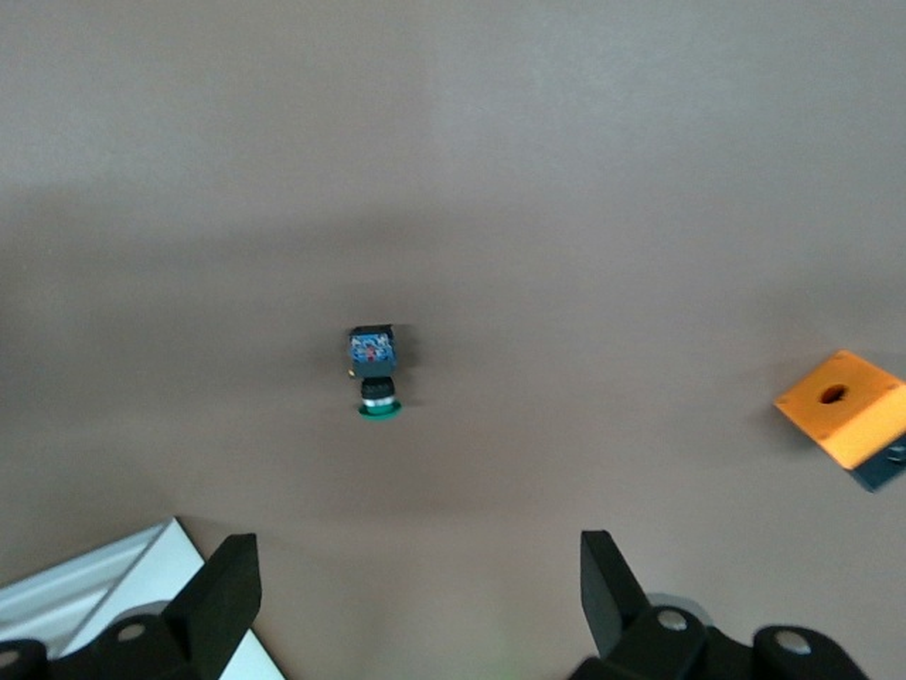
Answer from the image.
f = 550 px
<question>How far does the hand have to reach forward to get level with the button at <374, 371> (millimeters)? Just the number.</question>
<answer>297</answer>
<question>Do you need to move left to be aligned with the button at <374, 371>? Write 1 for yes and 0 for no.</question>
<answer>1</answer>
